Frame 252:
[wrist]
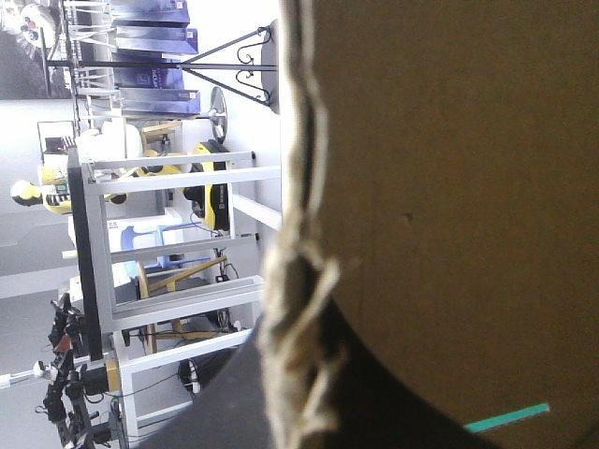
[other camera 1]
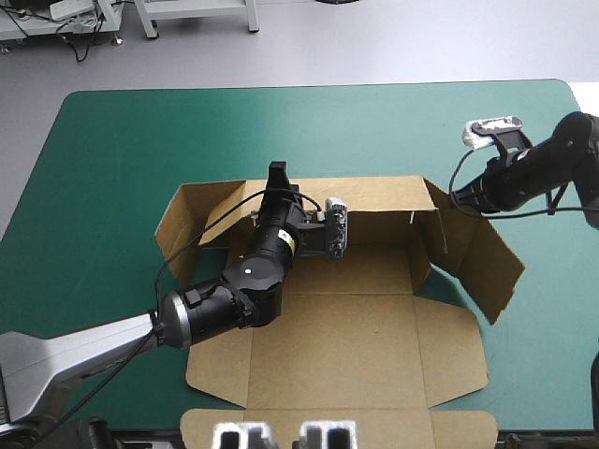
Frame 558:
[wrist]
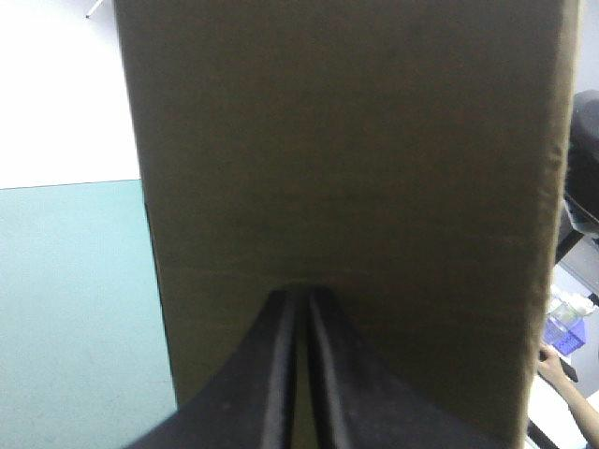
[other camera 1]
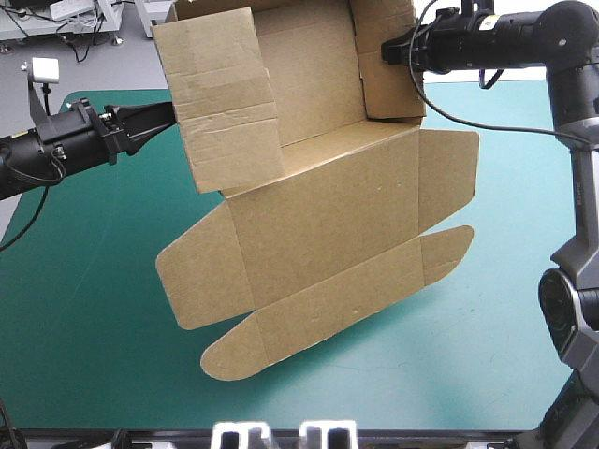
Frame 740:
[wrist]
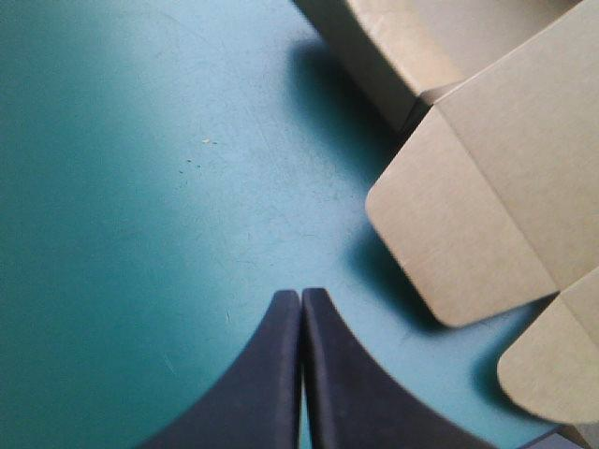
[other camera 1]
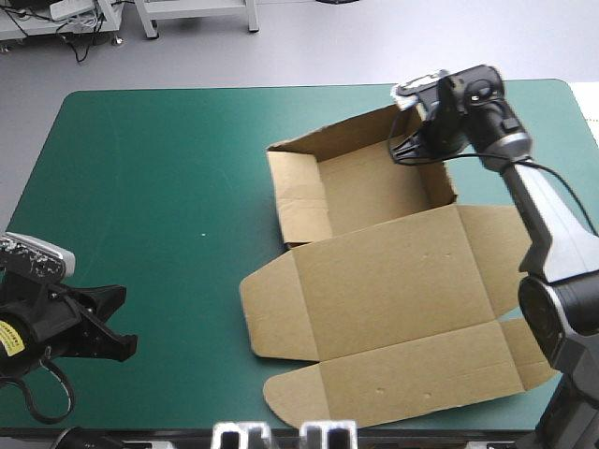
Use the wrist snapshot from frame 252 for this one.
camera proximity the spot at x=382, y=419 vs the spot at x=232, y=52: spot at x=382, y=419
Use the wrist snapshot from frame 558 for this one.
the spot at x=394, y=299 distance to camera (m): 0.11
